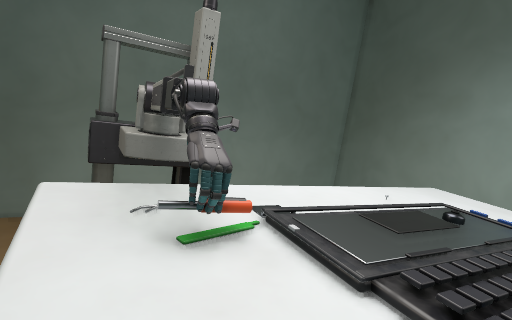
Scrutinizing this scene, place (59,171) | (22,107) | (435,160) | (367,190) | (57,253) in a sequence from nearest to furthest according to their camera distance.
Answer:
(57,253) < (367,190) < (22,107) < (59,171) < (435,160)

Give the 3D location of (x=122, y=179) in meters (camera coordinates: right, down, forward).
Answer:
(-1.101, 0.161, 2.540)

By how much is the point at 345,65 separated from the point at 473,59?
1243 mm

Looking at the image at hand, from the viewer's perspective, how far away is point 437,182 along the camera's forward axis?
263.4 cm

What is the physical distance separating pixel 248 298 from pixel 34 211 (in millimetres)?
458

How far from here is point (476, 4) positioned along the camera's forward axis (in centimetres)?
244.3

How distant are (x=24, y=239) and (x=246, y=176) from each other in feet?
8.632

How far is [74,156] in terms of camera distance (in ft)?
7.677

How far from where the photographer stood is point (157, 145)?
110.0 centimetres

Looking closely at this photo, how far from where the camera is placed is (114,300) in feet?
1.229

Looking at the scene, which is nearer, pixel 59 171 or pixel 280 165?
pixel 59 171

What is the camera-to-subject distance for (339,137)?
3.592 m

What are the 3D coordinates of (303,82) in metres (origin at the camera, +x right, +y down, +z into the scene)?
(0.493, -0.804, 3.194)

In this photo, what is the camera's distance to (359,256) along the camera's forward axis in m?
0.547

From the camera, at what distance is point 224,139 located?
290.2 cm

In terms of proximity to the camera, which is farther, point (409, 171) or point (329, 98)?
point (329, 98)

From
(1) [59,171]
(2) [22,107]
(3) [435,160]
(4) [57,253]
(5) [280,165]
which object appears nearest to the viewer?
(4) [57,253]

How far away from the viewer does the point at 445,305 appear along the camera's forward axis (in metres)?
0.435

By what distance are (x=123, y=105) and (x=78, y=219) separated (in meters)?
2.048

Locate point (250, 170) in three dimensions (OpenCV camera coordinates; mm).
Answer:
(-56, 106, 3108)

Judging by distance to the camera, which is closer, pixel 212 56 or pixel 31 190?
pixel 212 56

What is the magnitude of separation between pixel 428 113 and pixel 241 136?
5.580ft

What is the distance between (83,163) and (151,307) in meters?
2.346
